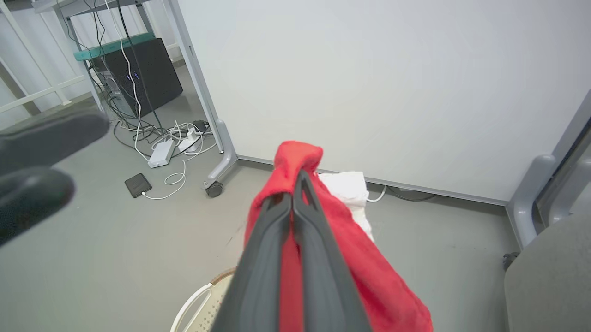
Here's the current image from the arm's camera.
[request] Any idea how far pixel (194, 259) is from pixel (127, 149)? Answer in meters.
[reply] 1.03 m.
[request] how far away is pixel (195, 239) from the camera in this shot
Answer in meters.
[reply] 0.74 m.
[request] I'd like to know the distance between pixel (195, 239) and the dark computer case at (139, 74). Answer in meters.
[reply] 1.49 m.
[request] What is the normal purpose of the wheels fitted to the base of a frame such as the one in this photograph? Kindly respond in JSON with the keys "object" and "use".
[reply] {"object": "caster wheel", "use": "allowing the frame to be rolled across the floor"}
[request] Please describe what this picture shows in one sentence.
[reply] A gripper grasps a piece of red fabric above a grey floor, with a large white panel on a wheeled frame behind it and a dark box among tangled cables at the upper left.
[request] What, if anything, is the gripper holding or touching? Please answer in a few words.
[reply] A red cloth.
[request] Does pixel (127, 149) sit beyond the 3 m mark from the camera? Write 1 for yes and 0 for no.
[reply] 0
